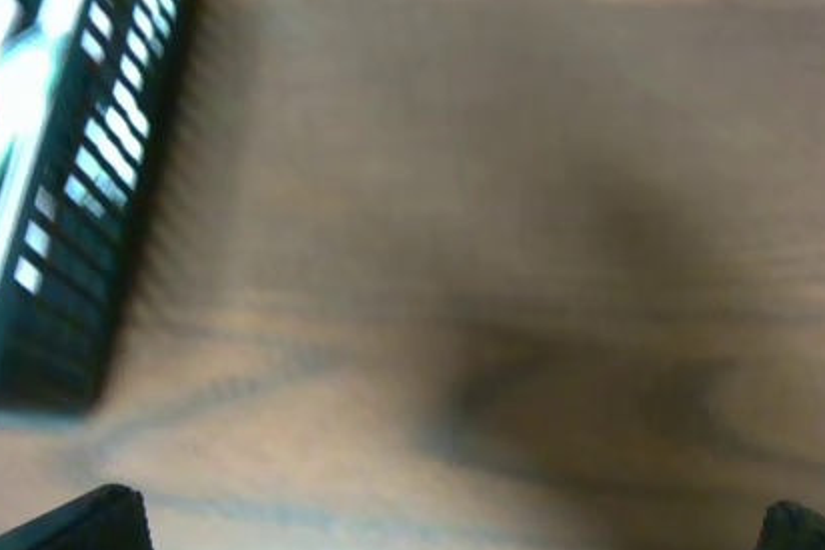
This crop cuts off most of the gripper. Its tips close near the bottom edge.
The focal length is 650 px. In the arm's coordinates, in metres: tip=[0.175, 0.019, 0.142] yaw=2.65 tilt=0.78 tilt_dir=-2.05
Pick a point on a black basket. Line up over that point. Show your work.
Black basket: at (5, 357)
Where the gripper would land: (452, 543)
Offset right in the image ~ -0.137 m
Offset up in the image ~ 0.052 m
Image right, in the arm's axes = (cos(yaw), sin(yaw)) = (cos(2.65), sin(2.65)) = (-0.882, 0.472)
Image up, in the arm's axes = (-sin(yaw), cos(yaw)) = (-0.472, -0.882)
Move = offset right * image right + offset up * image up = -0.137 * (-0.882, 0.472) + 0.052 * (-0.472, -0.882) = (0.096, -0.111) m
Target = tip + move = (0.175, 0.019) + (0.096, -0.111) = (0.271, -0.092) m
Length of the move = sqrt(0.096**2 + (-0.111)**2) = 0.147 m
Lined up before moving (within 0.02 m)? 0.147 >= 0.02, so no
